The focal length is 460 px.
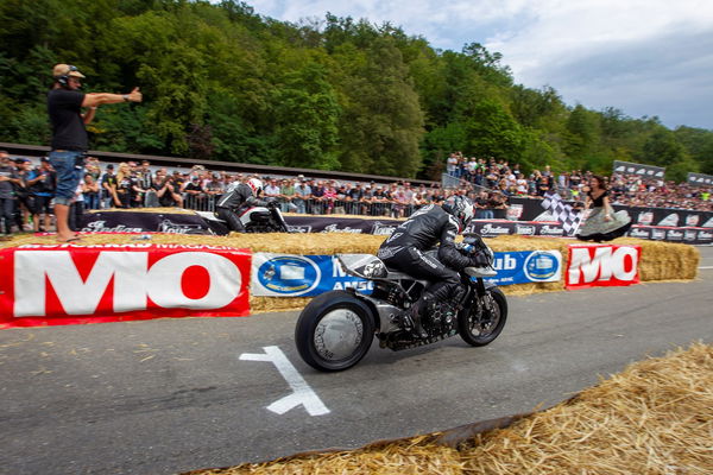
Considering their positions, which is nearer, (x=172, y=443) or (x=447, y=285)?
(x=172, y=443)

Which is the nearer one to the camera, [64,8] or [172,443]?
[172,443]

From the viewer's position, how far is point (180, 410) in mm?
3682

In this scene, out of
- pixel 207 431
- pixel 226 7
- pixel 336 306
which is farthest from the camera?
pixel 226 7

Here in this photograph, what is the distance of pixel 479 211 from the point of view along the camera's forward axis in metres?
16.3

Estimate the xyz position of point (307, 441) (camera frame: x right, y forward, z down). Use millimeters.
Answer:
(-359, 3336, 1486)

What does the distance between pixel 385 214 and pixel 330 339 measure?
1367 centimetres

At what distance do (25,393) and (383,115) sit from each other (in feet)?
157

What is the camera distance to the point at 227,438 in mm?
3295

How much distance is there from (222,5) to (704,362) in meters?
82.3

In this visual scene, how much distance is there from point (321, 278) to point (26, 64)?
134ft

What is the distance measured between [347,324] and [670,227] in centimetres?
2429

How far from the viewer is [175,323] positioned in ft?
19.5

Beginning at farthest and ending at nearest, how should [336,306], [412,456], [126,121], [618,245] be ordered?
[126,121]
[618,245]
[336,306]
[412,456]

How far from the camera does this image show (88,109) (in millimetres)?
6094

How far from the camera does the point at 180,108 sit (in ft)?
132

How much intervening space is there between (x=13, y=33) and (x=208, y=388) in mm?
44557

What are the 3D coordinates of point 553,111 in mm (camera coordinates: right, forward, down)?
(33761, 78562, -21725)

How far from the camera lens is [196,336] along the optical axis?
5.46m

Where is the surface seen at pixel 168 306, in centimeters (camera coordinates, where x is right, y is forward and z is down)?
(-251, 611, 93)

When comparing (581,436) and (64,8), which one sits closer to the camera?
(581,436)

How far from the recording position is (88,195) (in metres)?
11.8

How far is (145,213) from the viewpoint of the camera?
10102 mm
